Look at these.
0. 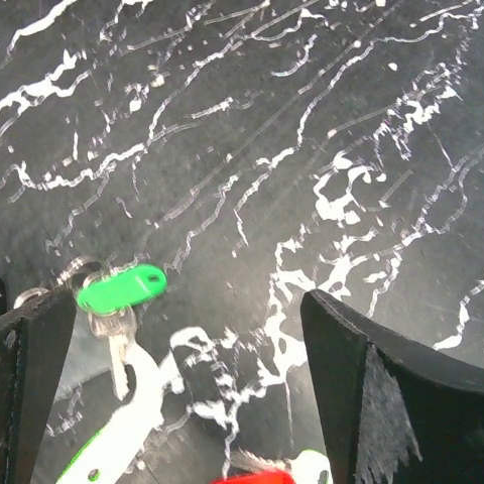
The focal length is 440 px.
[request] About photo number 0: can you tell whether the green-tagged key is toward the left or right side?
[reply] Left
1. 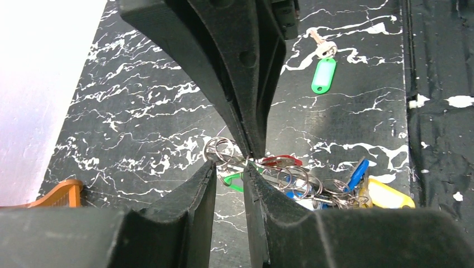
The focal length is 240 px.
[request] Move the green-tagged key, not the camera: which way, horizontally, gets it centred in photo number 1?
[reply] Left
